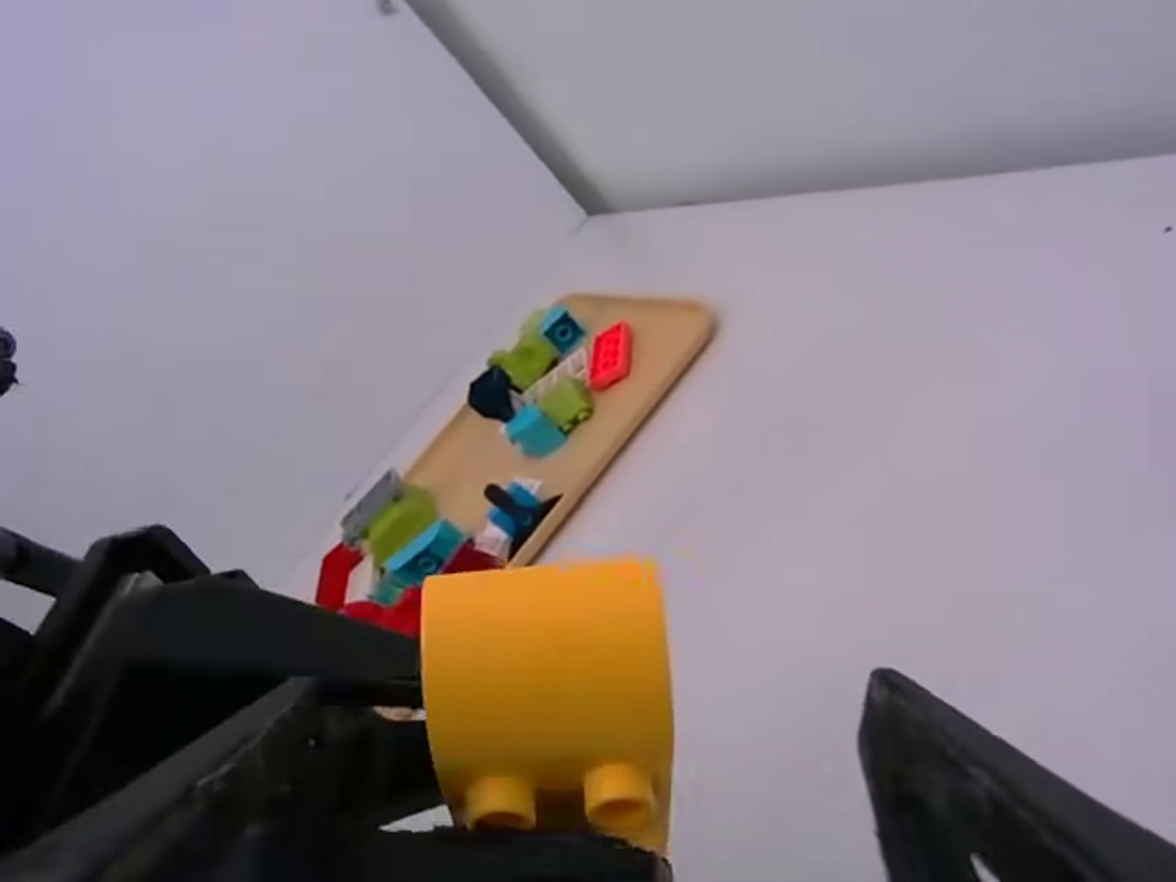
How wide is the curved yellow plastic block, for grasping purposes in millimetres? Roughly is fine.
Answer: 31
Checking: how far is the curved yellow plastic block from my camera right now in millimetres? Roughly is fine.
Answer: 92
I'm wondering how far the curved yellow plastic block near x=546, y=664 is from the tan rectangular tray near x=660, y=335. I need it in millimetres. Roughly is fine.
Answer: 493
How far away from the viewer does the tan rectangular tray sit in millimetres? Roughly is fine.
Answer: 566
